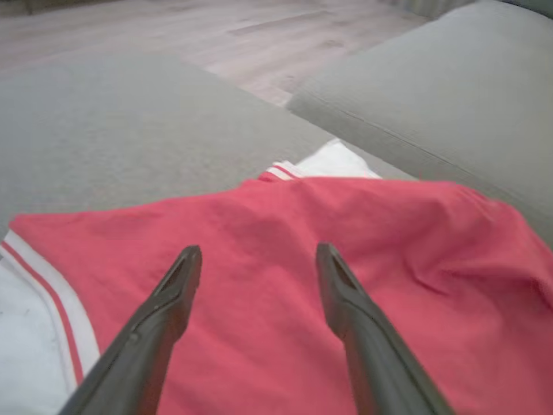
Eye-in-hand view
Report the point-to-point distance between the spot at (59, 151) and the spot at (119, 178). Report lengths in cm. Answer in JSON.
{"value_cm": 7.3}
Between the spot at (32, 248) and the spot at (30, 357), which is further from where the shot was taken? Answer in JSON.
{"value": "spot at (32, 248)"}
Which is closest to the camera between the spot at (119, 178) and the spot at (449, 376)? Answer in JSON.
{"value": "spot at (449, 376)"}
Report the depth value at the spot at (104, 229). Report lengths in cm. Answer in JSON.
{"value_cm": 17.8}
